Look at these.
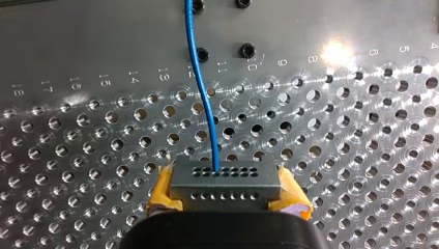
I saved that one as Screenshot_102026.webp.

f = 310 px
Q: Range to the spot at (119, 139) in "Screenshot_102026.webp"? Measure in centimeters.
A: approximately 22.2 cm
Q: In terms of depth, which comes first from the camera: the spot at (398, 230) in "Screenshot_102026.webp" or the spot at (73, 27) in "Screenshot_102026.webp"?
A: the spot at (73, 27) in "Screenshot_102026.webp"
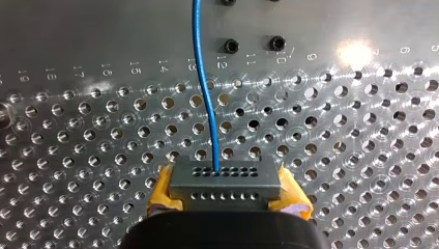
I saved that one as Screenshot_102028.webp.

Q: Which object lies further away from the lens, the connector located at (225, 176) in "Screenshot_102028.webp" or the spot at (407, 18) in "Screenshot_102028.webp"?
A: the spot at (407, 18) in "Screenshot_102028.webp"
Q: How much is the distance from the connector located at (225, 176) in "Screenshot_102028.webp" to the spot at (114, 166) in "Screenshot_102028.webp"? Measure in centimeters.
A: approximately 13.5 cm
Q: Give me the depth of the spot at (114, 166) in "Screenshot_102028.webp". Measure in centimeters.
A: approximately 23.5 cm
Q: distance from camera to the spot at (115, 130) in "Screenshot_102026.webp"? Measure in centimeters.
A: approximately 22.0 cm
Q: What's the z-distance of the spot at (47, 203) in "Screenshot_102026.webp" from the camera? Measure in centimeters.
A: approximately 23.4 cm
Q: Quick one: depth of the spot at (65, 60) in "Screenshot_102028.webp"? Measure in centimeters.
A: approximately 21.6 cm
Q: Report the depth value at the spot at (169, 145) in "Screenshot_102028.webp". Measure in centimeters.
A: approximately 22.9 cm
